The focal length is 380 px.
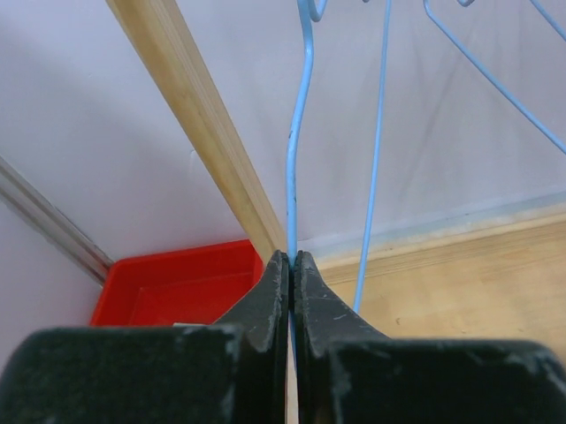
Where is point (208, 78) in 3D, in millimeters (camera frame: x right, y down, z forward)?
(-47, -84, 239)

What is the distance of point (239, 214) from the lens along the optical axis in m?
0.284

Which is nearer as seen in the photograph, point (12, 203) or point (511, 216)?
point (12, 203)

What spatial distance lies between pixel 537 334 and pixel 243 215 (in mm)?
458

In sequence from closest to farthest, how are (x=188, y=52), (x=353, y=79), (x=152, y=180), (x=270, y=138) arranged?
(x=188, y=52), (x=353, y=79), (x=270, y=138), (x=152, y=180)

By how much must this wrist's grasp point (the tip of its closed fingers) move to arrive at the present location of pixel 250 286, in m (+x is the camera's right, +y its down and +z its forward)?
(-0.060, 0.110, 0.516)

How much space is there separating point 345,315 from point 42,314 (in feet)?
2.063

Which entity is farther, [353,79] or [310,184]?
[310,184]

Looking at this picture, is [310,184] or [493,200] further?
[493,200]

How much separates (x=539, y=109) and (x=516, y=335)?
12.75 inches

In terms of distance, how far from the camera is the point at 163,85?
0.198 m

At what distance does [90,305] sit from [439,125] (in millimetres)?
651

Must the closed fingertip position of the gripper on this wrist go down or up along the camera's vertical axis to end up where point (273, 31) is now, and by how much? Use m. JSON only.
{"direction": "up", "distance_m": 0.233}

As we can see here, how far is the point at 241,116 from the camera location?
0.528 m

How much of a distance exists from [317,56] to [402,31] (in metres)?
0.107

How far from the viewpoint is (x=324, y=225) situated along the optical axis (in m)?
0.694

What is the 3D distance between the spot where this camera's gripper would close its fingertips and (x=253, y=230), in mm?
156

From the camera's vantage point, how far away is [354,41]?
1.513 ft

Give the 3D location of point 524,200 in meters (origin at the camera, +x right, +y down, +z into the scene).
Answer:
(0.429, -0.020, 0.660)

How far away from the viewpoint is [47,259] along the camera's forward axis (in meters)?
0.607

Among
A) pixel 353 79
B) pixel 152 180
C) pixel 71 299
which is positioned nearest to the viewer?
pixel 353 79

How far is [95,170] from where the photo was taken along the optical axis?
1.884ft

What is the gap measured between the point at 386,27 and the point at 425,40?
56 millimetres

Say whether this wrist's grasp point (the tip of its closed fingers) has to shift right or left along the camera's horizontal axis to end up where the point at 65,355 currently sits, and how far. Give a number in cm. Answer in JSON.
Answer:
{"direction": "left", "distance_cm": 2.3}

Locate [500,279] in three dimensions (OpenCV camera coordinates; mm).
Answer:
(326, 101, 561)

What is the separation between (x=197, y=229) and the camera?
2.239 feet

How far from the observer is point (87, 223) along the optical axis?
25.75 inches
